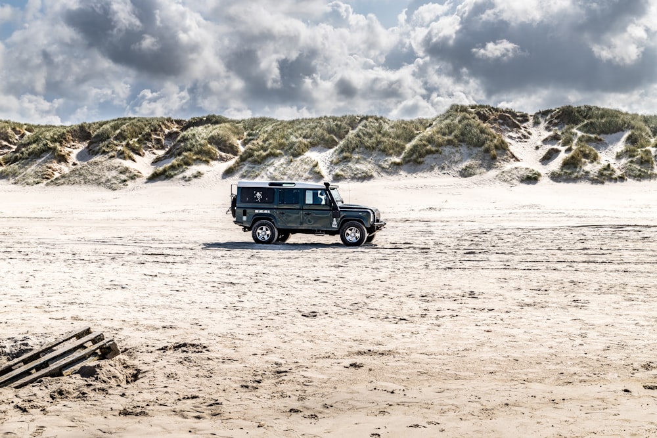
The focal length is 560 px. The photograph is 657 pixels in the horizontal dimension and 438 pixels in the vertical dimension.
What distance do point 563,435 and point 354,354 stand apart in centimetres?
265

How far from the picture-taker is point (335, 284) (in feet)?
34.6

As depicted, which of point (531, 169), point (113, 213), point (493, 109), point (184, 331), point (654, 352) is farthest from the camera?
point (493, 109)

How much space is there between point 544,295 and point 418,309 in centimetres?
238

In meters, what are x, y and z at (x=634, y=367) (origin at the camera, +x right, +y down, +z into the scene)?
(3.20, 1.56, 5.90)

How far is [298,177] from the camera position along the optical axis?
39.1 metres

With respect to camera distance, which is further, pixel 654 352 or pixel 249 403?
pixel 654 352

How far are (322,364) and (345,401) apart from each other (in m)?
1.01

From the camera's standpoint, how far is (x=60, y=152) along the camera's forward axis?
47750 millimetres

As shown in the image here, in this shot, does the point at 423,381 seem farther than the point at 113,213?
No

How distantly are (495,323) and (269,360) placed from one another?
322 cm

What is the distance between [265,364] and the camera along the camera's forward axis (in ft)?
20.6

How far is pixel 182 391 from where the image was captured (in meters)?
5.61

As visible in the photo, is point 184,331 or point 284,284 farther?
point 284,284

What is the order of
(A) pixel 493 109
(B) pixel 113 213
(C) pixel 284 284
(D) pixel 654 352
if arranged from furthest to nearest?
(A) pixel 493 109 > (B) pixel 113 213 > (C) pixel 284 284 > (D) pixel 654 352

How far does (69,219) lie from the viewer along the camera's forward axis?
2589 cm

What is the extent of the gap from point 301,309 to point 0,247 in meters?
11.6

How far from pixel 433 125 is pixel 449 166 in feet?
28.2

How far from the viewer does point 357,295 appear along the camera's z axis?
9547 mm

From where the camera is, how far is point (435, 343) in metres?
6.86

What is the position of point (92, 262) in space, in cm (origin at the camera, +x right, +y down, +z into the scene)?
(-548, 101, 1305)

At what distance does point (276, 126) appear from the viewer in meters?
49.7

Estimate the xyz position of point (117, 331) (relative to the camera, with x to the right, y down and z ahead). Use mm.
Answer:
(-2797, 1492, 7480)
